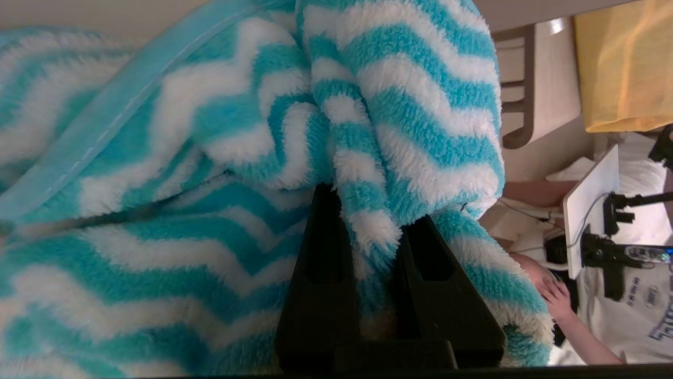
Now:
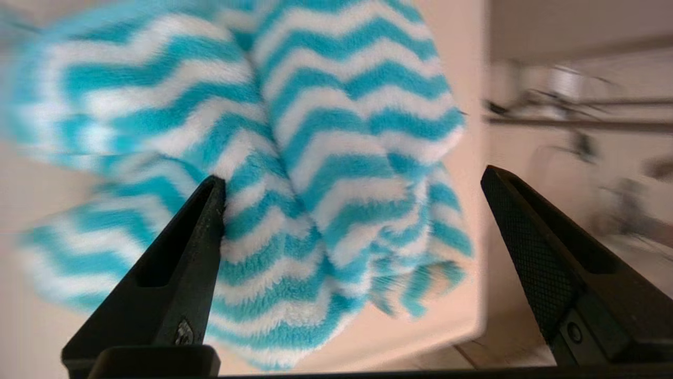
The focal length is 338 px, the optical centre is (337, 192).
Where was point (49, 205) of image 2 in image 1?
out of view
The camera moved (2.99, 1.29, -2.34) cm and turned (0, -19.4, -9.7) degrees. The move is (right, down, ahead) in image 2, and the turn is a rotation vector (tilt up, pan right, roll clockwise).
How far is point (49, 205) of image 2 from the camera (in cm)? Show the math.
Same point in image 1: out of view, so can't triangulate
Estimated depth ≈ 21.2 cm
